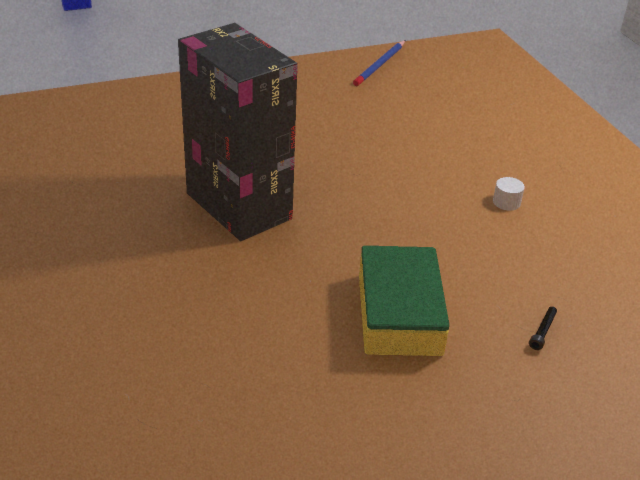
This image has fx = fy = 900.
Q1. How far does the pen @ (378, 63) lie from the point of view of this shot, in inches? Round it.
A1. about 44 inches

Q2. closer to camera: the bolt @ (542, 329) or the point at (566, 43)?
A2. the bolt @ (542, 329)

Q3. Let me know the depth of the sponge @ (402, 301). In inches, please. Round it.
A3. about 29 inches

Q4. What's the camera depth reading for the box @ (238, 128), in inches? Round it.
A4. about 31 inches

